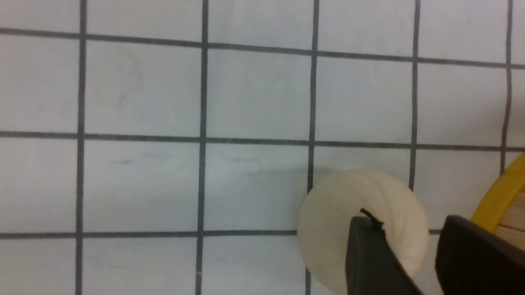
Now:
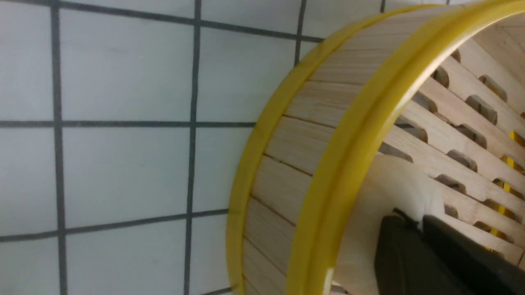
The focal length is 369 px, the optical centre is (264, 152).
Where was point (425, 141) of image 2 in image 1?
out of view
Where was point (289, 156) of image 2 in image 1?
hidden
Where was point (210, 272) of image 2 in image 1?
out of view
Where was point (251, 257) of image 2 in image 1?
out of view
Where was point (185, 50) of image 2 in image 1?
[404, 169]
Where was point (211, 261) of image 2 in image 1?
out of view
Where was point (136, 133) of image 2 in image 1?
hidden
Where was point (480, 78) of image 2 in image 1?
out of view
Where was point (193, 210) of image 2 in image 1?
out of view
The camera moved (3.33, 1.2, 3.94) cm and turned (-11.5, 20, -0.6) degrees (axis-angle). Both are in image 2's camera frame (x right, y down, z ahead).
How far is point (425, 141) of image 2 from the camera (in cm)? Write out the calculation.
Match in image 1: out of view, so can't triangulate
Estimated depth: about 18.6 cm
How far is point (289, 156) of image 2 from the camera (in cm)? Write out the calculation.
Match in image 1: hidden, so can't triangulate
Estimated depth: about 14.4 cm
